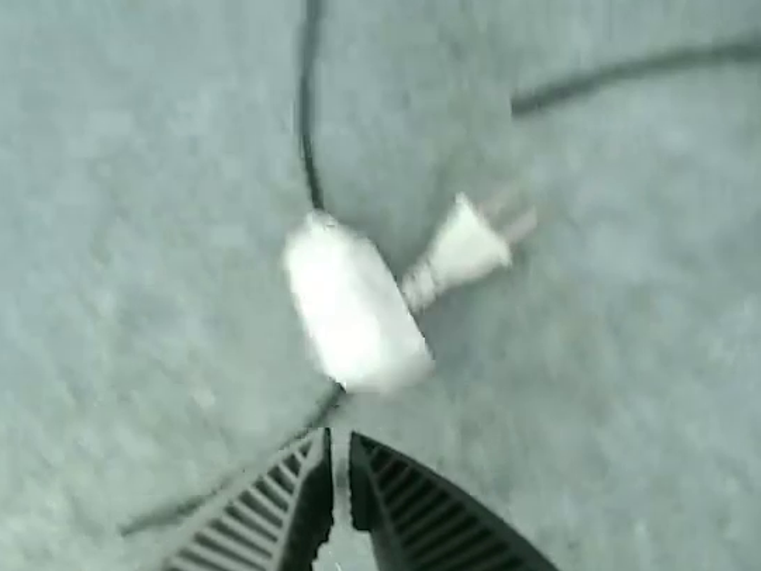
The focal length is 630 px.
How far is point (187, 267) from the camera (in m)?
0.235
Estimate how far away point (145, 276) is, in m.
0.236
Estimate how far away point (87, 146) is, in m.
0.248
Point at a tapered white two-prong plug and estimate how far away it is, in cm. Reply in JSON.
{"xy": [476, 238], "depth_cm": 21.3}
